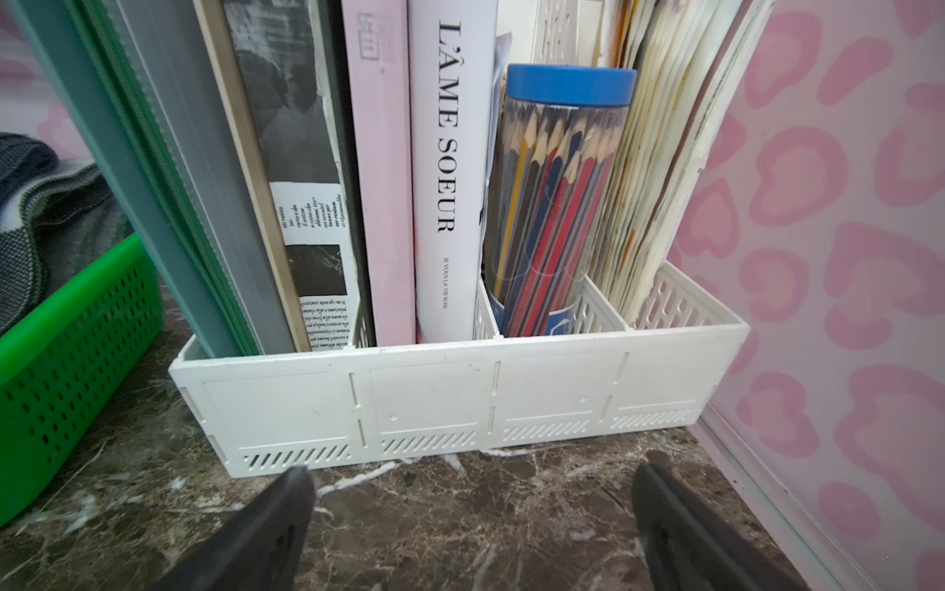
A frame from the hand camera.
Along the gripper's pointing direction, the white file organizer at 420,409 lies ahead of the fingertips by 3 in.
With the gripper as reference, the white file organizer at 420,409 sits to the left.
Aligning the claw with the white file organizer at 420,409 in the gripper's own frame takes 1 in left and 2 in down.
